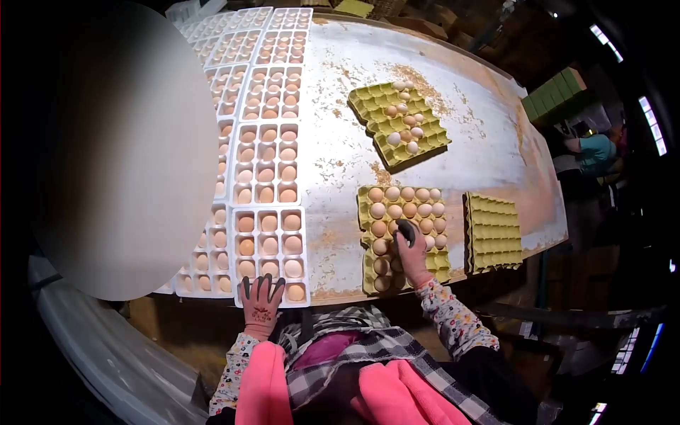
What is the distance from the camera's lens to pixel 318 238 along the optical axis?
0.58 m

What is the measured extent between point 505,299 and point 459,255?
1532 millimetres

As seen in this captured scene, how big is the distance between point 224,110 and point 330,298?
0.65m

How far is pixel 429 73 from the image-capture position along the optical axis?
819 mm

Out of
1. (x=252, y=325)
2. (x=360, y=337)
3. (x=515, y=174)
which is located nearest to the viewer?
(x=360, y=337)

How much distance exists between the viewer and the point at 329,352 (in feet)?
0.82

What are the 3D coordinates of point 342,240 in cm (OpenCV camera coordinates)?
(-1.8, 8.5, 59.2)

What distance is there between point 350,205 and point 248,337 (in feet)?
1.43

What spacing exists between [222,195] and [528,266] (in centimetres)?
255.1

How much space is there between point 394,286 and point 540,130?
169.8 centimetres

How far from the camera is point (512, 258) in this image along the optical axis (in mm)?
655

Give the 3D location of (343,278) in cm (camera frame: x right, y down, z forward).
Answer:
(-1.6, 18.9, 57.4)

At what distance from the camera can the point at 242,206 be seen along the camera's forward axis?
0.48 metres

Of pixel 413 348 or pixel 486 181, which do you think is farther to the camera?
pixel 486 181

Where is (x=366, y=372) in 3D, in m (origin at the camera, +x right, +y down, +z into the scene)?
(0.017, 0.156, 0.166)

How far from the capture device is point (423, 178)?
2.261 feet

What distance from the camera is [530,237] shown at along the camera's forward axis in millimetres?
835

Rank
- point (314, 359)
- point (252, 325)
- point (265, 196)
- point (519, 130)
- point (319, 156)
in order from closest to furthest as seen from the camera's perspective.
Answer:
point (314, 359) → point (252, 325) → point (265, 196) → point (319, 156) → point (519, 130)

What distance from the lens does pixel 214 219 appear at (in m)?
0.49

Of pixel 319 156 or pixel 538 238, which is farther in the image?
pixel 538 238

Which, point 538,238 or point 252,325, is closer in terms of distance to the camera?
point 252,325

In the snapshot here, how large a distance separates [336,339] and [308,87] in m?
0.74

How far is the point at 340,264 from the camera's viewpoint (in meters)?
0.58
